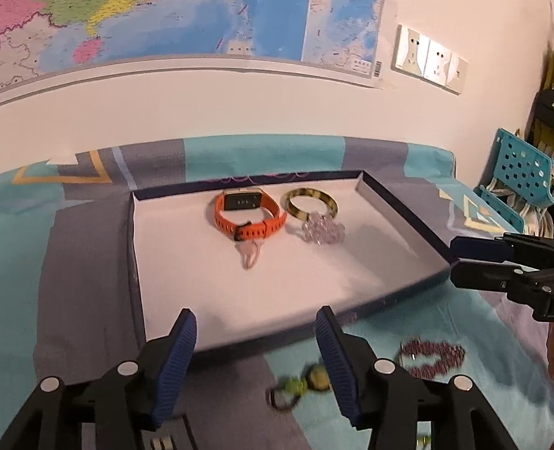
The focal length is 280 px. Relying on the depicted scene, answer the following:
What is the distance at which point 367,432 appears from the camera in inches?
5.46

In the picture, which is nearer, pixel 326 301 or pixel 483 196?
pixel 326 301

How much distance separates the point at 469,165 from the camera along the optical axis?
693 millimetres

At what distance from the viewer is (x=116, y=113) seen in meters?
0.286

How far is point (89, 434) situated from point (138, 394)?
0.113 metres

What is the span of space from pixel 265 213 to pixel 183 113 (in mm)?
172

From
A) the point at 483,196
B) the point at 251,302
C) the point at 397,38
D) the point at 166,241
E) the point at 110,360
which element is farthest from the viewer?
the point at 483,196

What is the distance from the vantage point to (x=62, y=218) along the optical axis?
0.244 m

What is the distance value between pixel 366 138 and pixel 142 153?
0.372 meters

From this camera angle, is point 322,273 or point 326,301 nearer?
point 326,301

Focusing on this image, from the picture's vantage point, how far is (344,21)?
327 mm

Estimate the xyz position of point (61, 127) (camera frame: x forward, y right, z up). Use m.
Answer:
(0.257, -0.264, 0.128)

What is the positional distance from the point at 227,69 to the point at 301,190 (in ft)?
0.607

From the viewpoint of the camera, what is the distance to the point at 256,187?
12.49 inches

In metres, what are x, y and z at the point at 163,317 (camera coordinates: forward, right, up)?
(0.184, -0.083, -0.067)

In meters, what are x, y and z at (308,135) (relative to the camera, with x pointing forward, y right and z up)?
(0.422, 0.050, 0.141)

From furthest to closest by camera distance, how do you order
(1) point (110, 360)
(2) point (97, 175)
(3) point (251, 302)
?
(2) point (97, 175)
(3) point (251, 302)
(1) point (110, 360)

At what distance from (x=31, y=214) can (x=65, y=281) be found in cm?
15.3

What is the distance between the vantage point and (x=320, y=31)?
32.7 cm

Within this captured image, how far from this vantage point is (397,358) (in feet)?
0.615

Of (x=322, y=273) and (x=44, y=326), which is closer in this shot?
(x=44, y=326)

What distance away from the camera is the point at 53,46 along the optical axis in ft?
0.634

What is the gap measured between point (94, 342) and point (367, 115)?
495 mm
